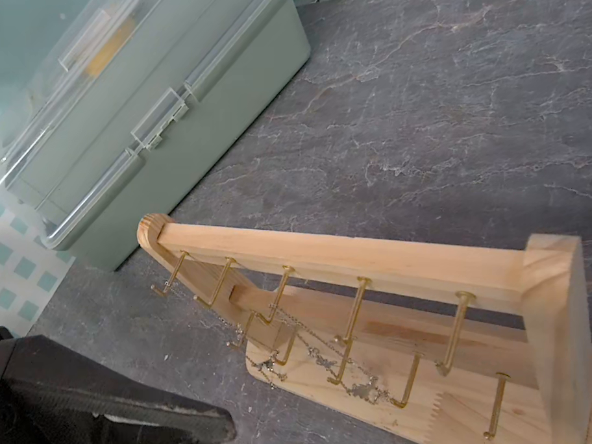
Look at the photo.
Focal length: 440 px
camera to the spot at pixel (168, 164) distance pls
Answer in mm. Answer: 546 mm
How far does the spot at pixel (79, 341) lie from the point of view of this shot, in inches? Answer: 21.8 in
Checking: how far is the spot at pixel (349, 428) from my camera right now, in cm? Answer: 36.0 cm
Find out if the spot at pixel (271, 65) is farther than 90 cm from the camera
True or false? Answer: False
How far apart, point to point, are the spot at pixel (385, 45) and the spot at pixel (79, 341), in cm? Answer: 52.2 cm
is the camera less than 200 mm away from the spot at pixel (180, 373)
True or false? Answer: False
